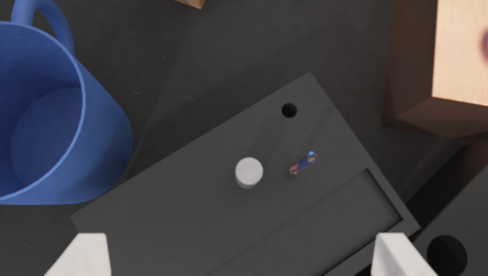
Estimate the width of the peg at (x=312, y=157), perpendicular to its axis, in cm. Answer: 0.4
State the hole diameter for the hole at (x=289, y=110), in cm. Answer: 0.9
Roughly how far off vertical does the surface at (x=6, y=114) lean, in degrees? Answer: 2
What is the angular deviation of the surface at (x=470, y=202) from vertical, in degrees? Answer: 90
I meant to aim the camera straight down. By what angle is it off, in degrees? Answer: 12
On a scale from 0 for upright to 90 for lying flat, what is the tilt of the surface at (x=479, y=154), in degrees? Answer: 0
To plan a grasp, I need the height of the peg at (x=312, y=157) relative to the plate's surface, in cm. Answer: 4.8
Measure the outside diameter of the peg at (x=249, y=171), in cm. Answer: 1.3
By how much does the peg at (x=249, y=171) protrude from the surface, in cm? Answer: 2.5
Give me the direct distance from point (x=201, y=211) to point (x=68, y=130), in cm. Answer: 12.9
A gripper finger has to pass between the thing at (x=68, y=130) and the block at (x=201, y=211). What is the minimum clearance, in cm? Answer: 1.4
